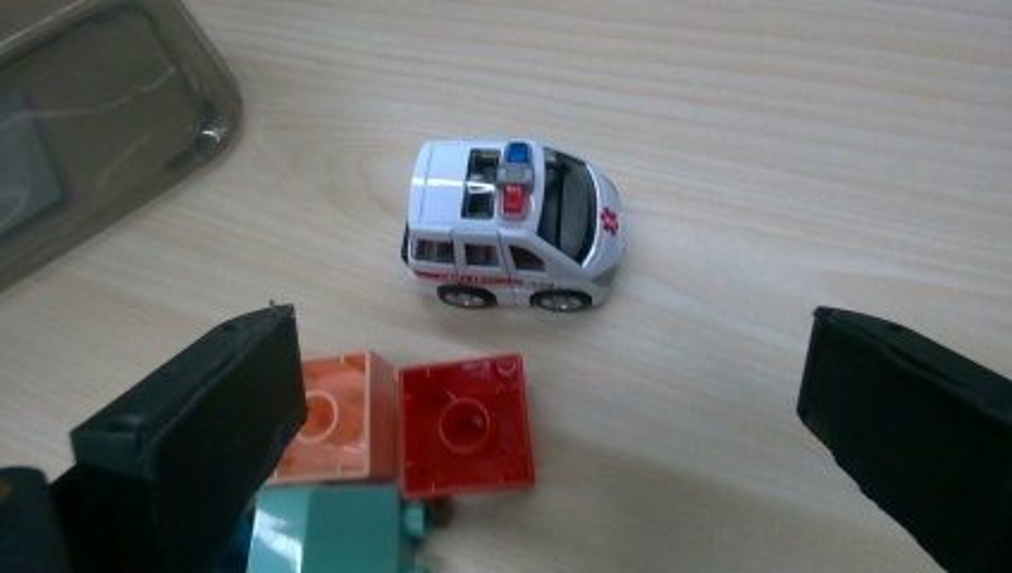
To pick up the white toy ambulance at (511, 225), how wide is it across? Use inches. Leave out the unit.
2.4

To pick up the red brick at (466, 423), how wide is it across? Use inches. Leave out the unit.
1.2

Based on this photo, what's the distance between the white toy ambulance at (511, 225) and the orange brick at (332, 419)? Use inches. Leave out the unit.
2.6

